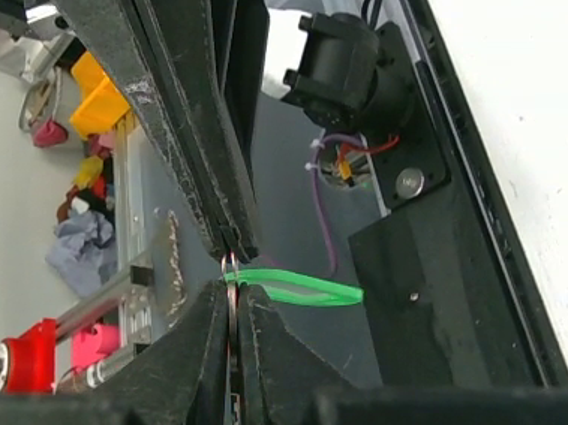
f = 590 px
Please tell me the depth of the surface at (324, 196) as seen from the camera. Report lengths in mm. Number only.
651
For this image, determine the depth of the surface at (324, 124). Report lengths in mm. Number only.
548
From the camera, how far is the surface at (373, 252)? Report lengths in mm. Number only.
578
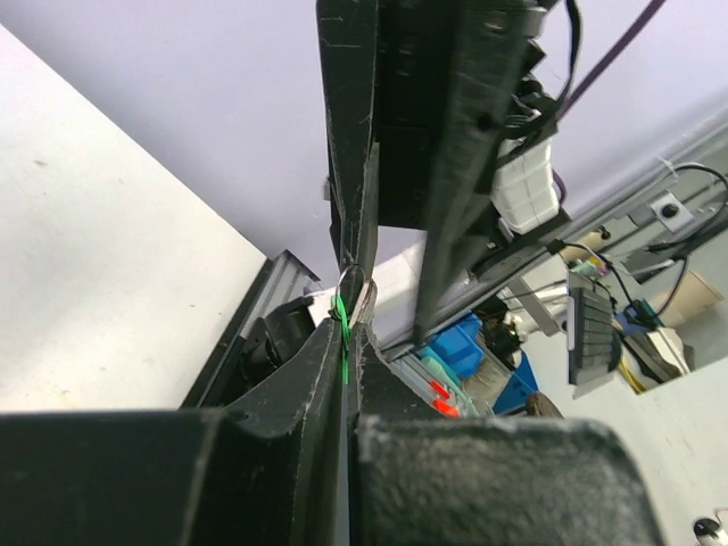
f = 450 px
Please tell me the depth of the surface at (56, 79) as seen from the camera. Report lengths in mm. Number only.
674
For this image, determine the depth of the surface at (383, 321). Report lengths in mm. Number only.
913
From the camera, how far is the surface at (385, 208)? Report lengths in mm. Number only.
208
